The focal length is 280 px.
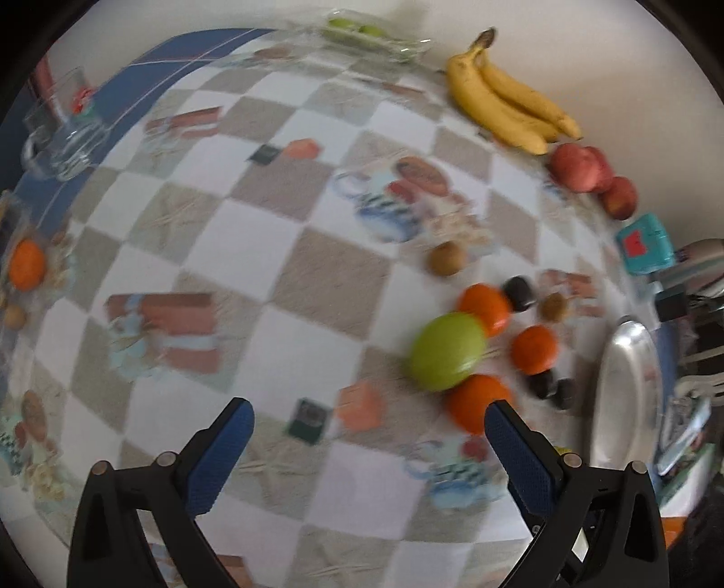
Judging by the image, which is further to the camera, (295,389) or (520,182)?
(520,182)

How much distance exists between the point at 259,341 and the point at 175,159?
180 mm

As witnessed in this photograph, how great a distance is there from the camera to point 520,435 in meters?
0.076

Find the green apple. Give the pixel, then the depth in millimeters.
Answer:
[448,350], 145 millimeters

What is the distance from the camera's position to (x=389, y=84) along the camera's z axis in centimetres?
24.6

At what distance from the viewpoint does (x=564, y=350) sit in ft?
0.690

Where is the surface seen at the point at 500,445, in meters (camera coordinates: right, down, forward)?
(0.051, 0.048, 0.089)

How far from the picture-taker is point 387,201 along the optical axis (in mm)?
199

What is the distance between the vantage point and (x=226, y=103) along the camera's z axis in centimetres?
18.7

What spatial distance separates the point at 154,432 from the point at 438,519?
19.6cm

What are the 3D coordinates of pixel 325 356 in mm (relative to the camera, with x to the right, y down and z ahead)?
(-25, 23, 162)

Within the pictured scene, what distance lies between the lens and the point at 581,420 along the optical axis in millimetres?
200

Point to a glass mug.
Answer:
[64, 135]

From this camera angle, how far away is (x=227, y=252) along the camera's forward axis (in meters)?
0.162

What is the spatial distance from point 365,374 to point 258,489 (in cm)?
9.8

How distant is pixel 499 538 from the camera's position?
155 mm

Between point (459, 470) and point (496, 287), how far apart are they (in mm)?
141

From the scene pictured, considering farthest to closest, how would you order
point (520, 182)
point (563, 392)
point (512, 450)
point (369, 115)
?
1. point (520, 182)
2. point (369, 115)
3. point (563, 392)
4. point (512, 450)

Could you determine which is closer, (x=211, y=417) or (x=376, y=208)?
(x=211, y=417)
